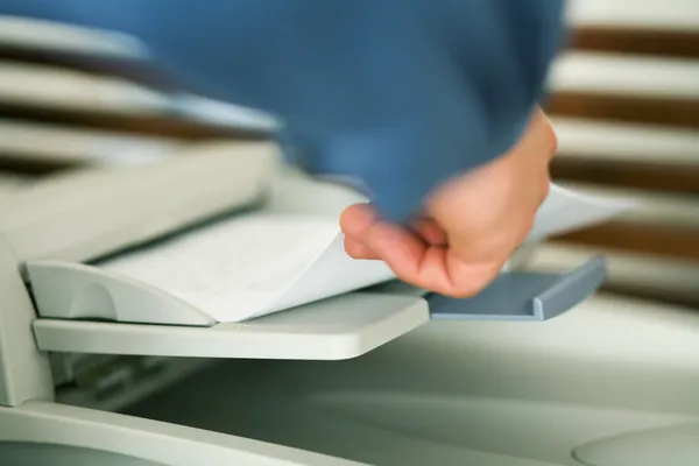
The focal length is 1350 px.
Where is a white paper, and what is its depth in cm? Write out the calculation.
Location: (292, 251)
Opposite edges: (106, 269), (628, 204)
Size in the image = √((628 − 106)² + (269 − 204)²) = 526 px
Physical size ≈ 27.0 cm
Depth = focal length × physical size / size in the image = 1350 × 27.0 / 526 = 69.3 cm
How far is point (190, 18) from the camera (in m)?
0.39
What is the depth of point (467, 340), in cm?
75.8
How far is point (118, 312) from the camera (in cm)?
63.5
